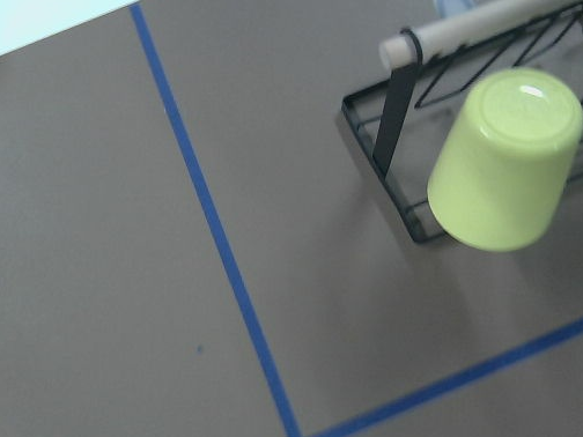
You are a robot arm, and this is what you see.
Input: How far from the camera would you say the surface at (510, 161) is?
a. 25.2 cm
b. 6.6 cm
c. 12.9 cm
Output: a.
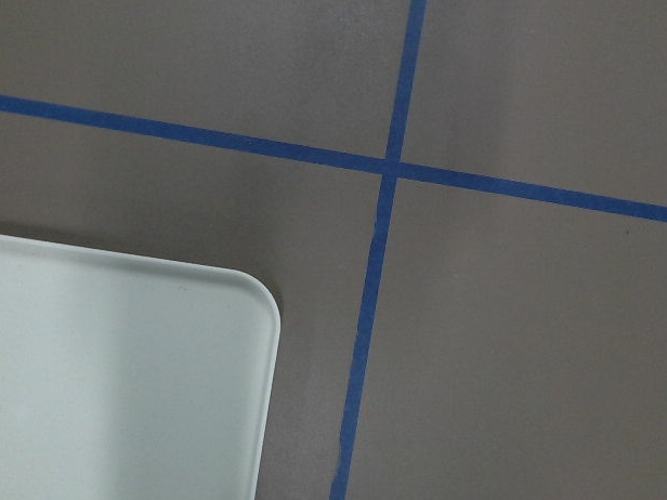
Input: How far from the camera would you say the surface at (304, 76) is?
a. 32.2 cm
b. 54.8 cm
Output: a.
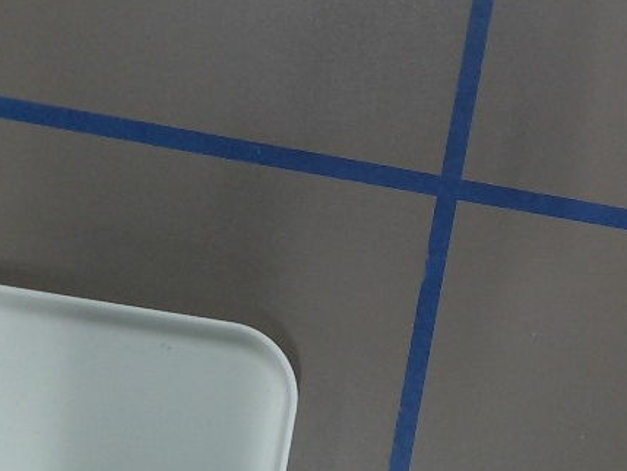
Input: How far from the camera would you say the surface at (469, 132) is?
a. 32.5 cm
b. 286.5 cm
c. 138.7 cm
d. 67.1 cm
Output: a.
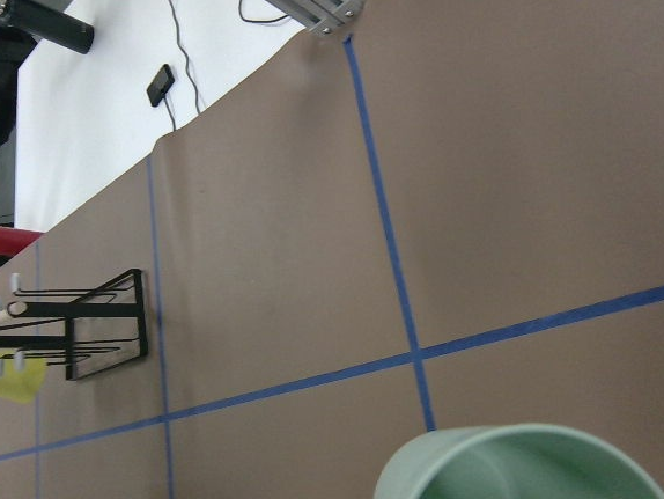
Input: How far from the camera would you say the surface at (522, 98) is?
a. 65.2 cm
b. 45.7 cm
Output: b.
